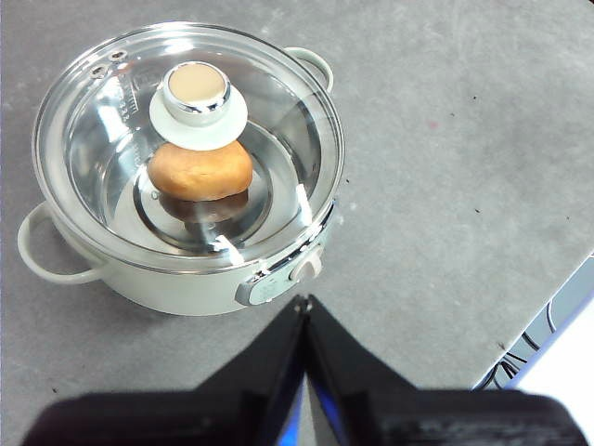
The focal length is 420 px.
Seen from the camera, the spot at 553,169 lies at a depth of 0.566m.
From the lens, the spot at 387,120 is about 0.557m away.
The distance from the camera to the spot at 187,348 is 0.404m.
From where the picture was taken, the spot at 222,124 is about 0.310m away.
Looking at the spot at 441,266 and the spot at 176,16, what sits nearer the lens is the spot at 441,266.
